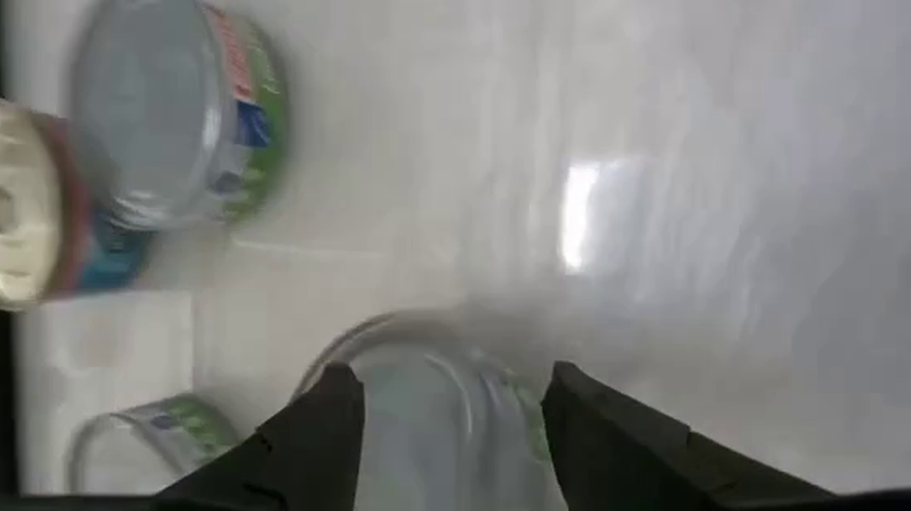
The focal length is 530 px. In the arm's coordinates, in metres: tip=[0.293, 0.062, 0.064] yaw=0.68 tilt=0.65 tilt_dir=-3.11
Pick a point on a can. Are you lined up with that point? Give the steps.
Can: at (40, 248)
Where the gripper would land, going straight down: (529, 369)
Error right in the picture ≈ -0.182 m
Error up in the picture ≈ 0.043 m
Picture right, in the arm's axes = (cos(yaw), sin(yaw)) = (cos(0.68), sin(0.68)) = (0.778, 0.629)
Picture up, in the arm's axes = (-sin(yaw), cos(yaw)) = (-0.629, 0.778)
Move = error right × picture right + error up × picture up = -0.182 × (0.778, 0.629) + 0.043 × (-0.629, 0.778) = (-0.169, -0.081) m
Target = tip + move = (0.293, 0.062) + (-0.169, -0.081) = (0.124, -0.019) m
Length of the move = √((-0.169)² + (-0.081)²) = 0.187 m
Lined up (within 0.02 m)? 0.187 ≥ 0.02, so no
